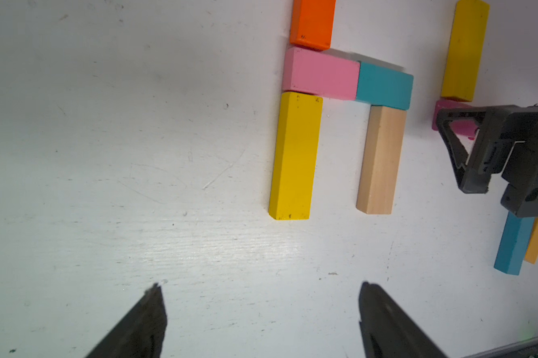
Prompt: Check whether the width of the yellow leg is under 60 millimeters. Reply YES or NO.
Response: YES

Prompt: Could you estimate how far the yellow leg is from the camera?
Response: 201 millimeters from the camera.

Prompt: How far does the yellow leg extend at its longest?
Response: I'd put the yellow leg at 89 millimeters.

